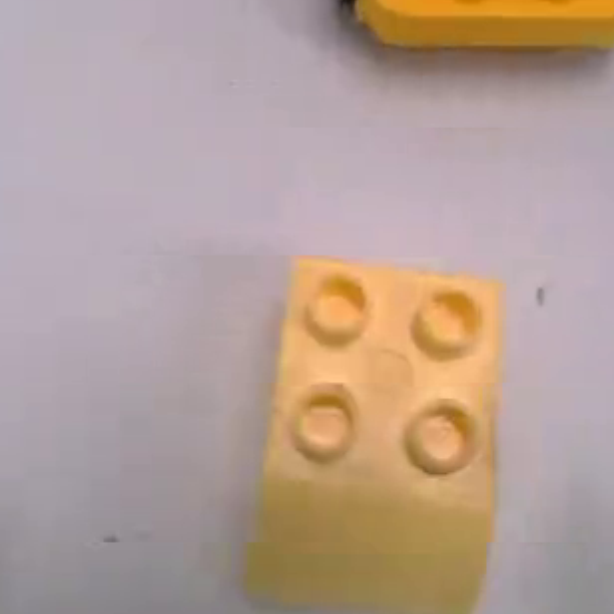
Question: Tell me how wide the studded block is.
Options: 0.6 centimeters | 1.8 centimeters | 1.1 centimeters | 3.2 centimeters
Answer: 3.2 centimeters

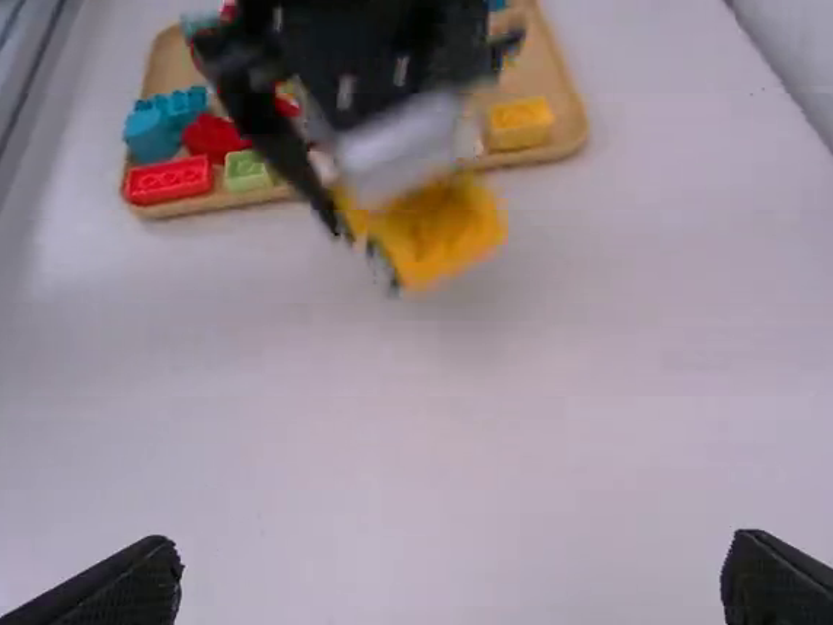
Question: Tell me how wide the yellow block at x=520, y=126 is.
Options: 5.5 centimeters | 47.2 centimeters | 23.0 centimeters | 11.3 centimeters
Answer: 5.5 centimeters

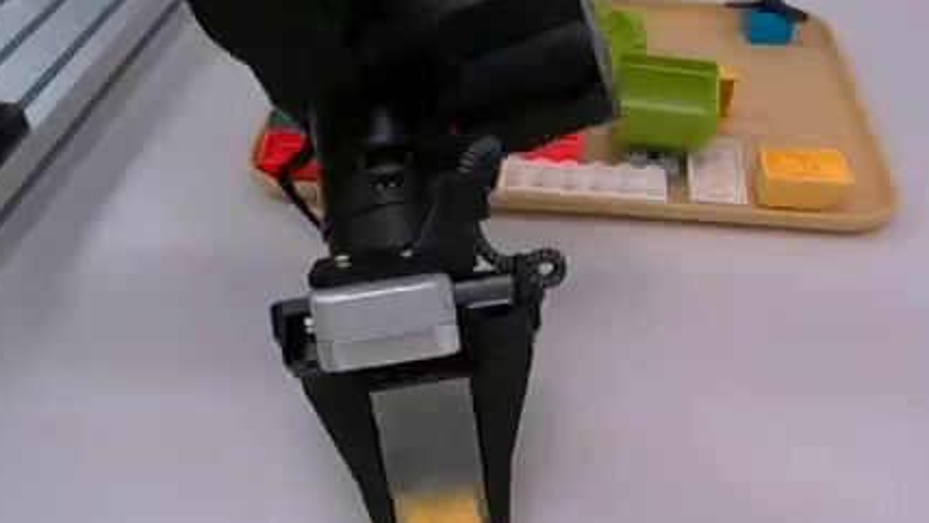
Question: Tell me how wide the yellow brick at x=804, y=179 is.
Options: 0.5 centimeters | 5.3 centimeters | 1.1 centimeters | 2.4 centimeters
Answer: 5.3 centimeters

